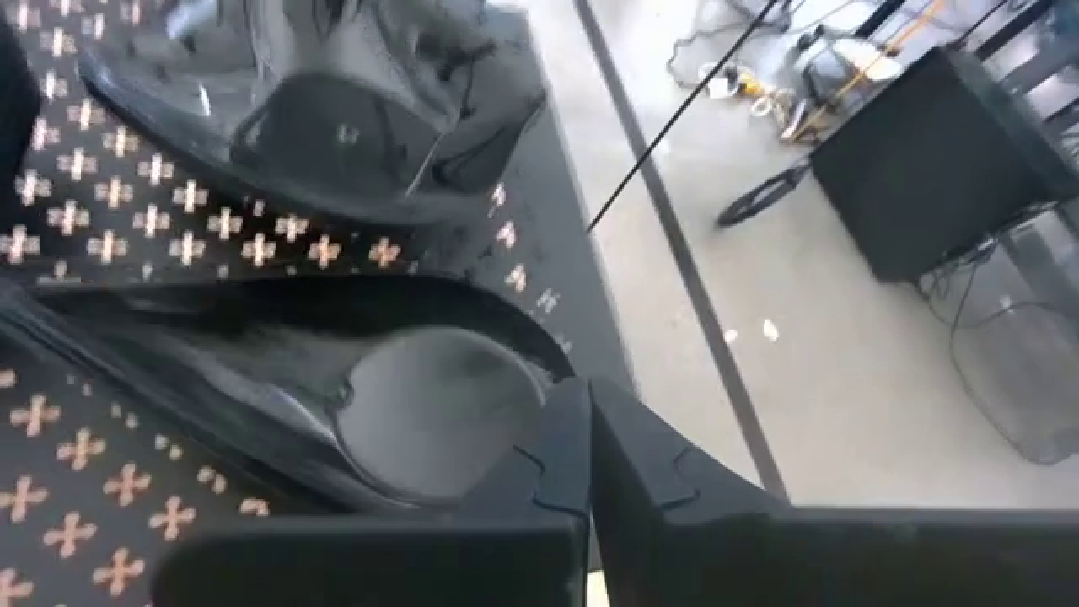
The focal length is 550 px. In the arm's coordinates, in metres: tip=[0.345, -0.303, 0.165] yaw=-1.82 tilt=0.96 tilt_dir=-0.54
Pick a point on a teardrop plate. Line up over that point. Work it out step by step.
Teardrop plate: pixel (424, 405)
Spot straight below the gripper: (514, 455)
Gap right in the image: about -0.027 m
Gap up in the image: about 0.008 m
Image right, in the arm's axes = (cos(yaw), sin(yaw)) = (cos(-1.82), sin(-1.82)) = (-0.247, -0.969)
Image up, in the arm's axes = (-sin(yaw), cos(yaw)) = (0.969, -0.247)
Move = gap right * image right + gap up * image up = -0.027 * (-0.247, -0.969) + 0.008 * (0.969, -0.247) = (0.014, 0.024) m
Goal = tip + move = (0.345, -0.303) + (0.014, 0.024) = (0.359, -0.279) m
Length of the move = sqrt(0.014^2 + 0.024^2) = 0.028 m
Already lined up (within 0.02 m)? 0.028 >= 0.02, so no
